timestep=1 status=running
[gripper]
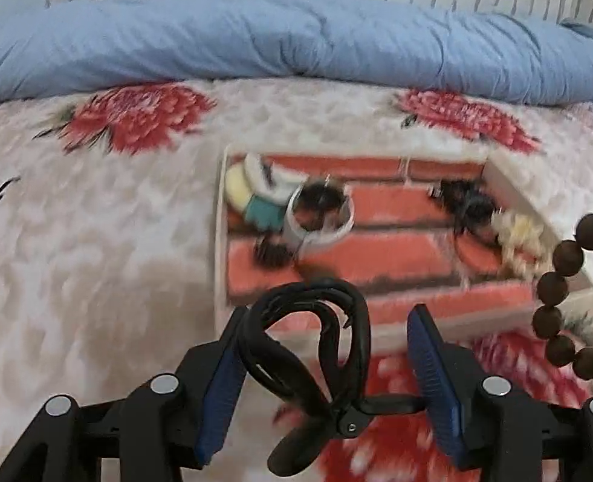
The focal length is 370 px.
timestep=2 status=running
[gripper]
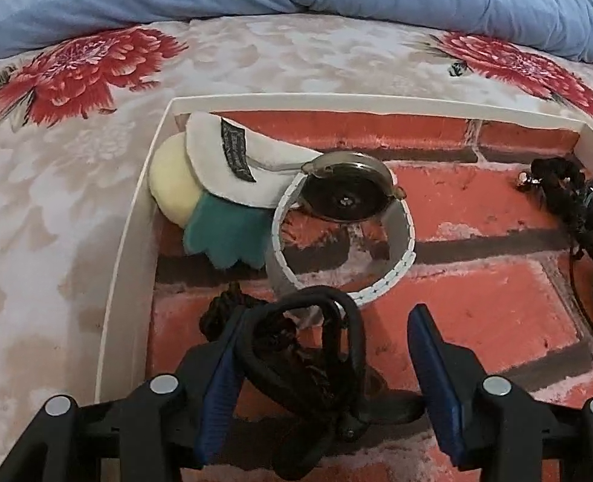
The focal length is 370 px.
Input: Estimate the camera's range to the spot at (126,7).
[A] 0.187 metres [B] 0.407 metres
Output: [B]
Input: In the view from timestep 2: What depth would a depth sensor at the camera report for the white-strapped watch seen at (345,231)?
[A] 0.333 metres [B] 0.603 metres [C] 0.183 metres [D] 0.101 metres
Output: [C]
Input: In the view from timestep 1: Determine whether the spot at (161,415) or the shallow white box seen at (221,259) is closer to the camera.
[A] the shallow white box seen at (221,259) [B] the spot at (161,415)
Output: [B]
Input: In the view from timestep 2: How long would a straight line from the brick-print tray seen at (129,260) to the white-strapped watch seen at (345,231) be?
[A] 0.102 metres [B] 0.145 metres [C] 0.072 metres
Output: [A]
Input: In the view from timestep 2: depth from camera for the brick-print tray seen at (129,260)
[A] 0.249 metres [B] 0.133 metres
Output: [B]
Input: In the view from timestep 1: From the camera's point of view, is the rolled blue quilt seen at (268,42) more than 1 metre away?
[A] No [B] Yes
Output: [A]
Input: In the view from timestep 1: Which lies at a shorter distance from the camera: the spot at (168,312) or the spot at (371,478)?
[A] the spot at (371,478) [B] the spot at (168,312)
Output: [A]
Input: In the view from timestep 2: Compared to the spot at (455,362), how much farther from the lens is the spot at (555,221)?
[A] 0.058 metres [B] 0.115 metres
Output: [B]
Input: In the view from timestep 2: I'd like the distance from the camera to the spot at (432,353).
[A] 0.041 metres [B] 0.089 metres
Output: [B]
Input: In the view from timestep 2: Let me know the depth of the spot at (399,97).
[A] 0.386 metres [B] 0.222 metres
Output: [B]
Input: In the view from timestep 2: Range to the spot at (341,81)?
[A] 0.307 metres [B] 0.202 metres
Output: [A]
